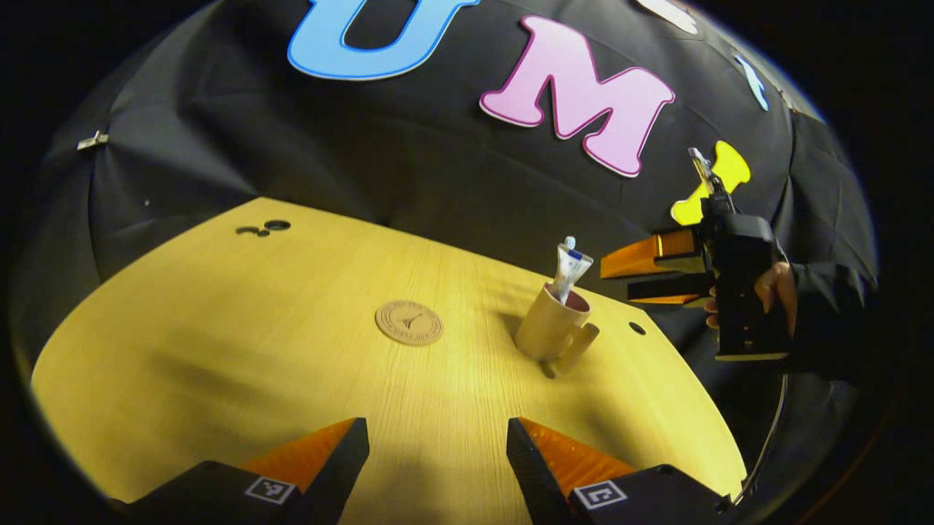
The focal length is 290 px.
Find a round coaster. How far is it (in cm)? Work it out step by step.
Position in the image: (409, 323)
Opposite edges: (375, 323), (442, 323)
Apparent size = 442 - 375 = 67 px
True size ~ 8.8 cm
Distance = focal length * true size / apparent size = 290 * 8.8 / 67 = 38.1 cm
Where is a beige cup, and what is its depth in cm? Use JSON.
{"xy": [553, 328], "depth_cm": 35.7}
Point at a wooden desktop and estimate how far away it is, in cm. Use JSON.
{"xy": [227, 345], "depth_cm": 23.8}
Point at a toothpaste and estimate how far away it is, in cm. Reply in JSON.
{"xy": [567, 271], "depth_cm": 34.1}
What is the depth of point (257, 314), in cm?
29.2
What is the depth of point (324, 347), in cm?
28.9
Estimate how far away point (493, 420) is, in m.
0.272
